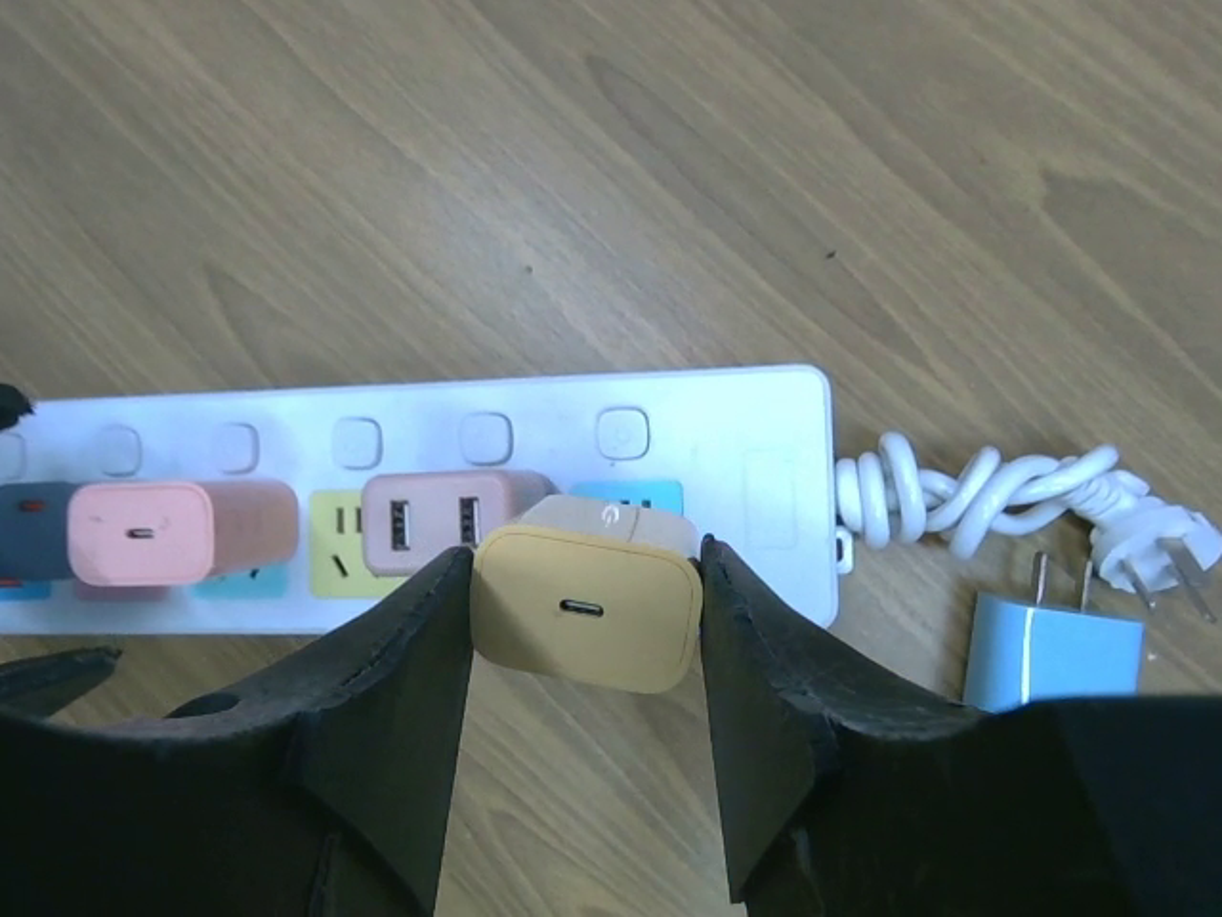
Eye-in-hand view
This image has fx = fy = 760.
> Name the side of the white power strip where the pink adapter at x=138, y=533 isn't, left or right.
right
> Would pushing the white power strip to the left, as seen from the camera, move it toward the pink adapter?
yes
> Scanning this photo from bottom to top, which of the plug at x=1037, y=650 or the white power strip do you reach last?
the white power strip
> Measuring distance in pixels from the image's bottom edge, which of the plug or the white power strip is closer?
the plug
